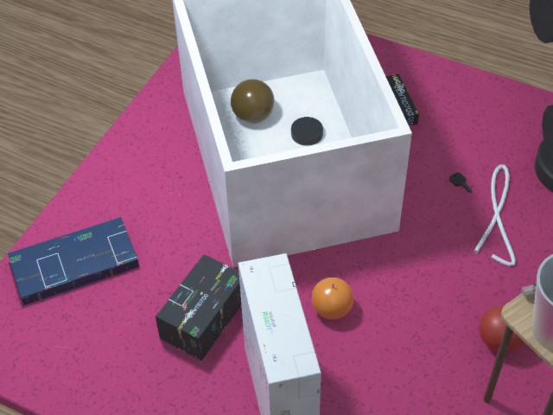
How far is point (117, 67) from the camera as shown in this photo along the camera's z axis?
2.923 m

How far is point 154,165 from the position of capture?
1613mm

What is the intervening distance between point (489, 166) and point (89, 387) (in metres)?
0.715

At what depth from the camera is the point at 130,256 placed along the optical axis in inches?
58.06

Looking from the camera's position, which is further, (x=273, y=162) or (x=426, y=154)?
(x=426, y=154)

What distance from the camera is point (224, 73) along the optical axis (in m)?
1.687

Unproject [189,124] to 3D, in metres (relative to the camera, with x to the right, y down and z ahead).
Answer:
(-0.145, -0.138, 1.668)

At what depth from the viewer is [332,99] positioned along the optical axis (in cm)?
169.5

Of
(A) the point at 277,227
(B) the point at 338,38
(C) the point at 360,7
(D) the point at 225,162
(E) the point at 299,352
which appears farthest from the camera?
(C) the point at 360,7

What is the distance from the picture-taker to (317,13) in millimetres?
1637

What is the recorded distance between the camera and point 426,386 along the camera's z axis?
1.358 meters

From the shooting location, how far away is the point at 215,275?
140.4cm

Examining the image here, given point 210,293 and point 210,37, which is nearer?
point 210,293

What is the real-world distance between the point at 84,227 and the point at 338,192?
408mm

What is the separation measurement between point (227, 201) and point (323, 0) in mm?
440

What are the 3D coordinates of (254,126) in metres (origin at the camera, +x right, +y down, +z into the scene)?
(-0.037, -0.134, 1.659)

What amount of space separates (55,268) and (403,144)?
53.8cm
